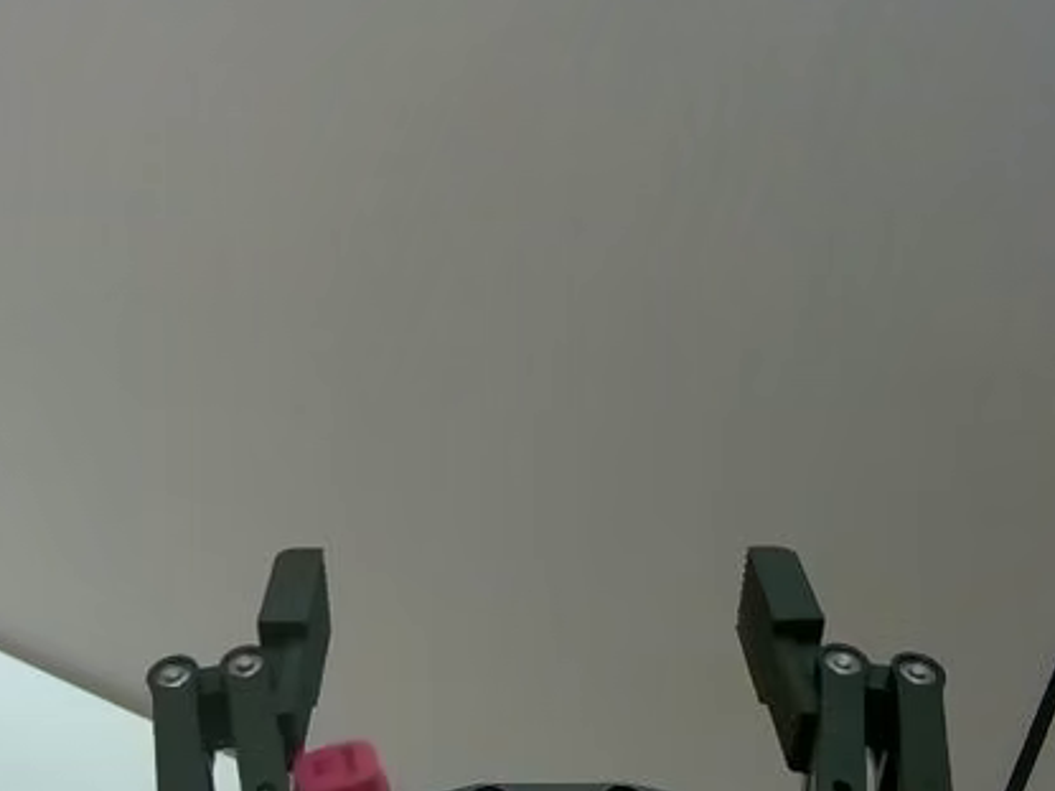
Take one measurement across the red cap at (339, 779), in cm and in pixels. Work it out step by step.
Physical span ≈ 1.2 cm
Opposite edges: (292, 784), (386, 775)
Apparent span = √((386 − 292)² + (784 − 775)²) = 94 px
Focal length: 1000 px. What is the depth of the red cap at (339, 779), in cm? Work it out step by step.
Distance from the camera = focal length × physical span ÷ apparent span = 1000 × 1.2 ÷ 94 = 12.8 cm
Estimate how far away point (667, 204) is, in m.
0.28
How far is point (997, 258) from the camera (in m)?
0.25
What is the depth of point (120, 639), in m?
0.38
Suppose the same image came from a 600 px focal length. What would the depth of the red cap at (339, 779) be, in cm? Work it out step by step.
Distance from the camera = focal length × physical span ÷ apparent span = 600 × 1.2 ÷ 94 = 7.7 cm
